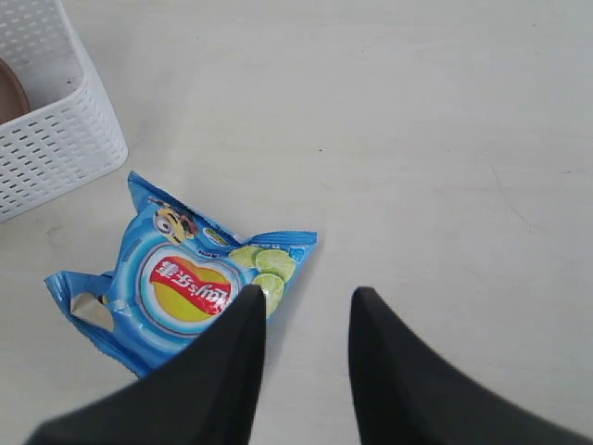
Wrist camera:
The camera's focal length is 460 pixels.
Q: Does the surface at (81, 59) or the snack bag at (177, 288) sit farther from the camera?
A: The surface at (81, 59).
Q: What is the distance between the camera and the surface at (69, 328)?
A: Looks like 30.3 centimetres.
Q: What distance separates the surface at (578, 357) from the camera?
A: Depth: 28.0 centimetres.
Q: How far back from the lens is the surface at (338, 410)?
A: Looks like 27.5 centimetres.
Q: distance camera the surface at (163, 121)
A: The surface at (163, 121) sits about 36.9 centimetres away.
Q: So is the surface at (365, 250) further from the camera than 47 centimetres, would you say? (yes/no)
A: No
